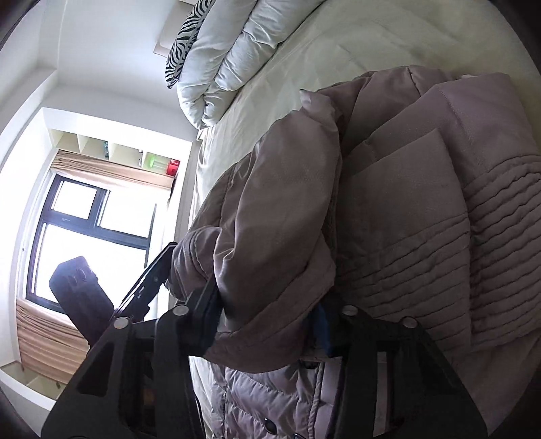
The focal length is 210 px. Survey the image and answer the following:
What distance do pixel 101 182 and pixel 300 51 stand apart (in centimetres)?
242.0

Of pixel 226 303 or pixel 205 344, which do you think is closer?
pixel 205 344

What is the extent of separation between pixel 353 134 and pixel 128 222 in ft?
8.276

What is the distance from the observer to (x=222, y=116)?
2.517 ft

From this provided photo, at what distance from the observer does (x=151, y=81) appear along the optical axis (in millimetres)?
1419

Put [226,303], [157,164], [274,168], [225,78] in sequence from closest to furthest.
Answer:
[226,303]
[274,168]
[225,78]
[157,164]

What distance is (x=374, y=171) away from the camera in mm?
121

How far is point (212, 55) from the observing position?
1.685 feet

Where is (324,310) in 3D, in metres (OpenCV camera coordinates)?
(0.025, 0.039, 0.079)

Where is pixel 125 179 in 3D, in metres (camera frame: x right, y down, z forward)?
(-1.548, -0.412, 1.931)

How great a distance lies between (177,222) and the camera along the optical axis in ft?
4.688

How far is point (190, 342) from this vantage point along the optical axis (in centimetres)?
6.4

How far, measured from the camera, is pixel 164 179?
2.186 m

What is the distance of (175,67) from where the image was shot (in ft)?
1.875

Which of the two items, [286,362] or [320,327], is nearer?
[320,327]

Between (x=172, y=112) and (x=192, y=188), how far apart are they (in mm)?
891

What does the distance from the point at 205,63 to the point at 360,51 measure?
55.6 centimetres

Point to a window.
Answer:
[78, 243]
